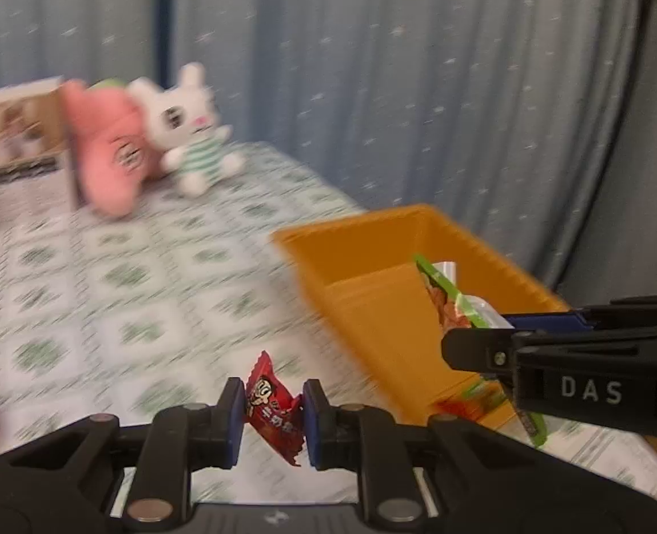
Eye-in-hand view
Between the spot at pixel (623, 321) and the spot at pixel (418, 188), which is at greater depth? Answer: The spot at pixel (418, 188).
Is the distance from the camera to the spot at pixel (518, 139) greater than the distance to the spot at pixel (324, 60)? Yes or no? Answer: Yes.
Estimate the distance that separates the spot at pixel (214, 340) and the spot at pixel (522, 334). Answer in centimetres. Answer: 28.9 cm.
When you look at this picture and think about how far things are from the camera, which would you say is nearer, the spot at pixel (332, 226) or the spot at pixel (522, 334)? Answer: The spot at pixel (522, 334).
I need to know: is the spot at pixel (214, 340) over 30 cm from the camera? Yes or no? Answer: Yes.
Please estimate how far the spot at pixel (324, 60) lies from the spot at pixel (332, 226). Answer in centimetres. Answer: 55.0 cm.
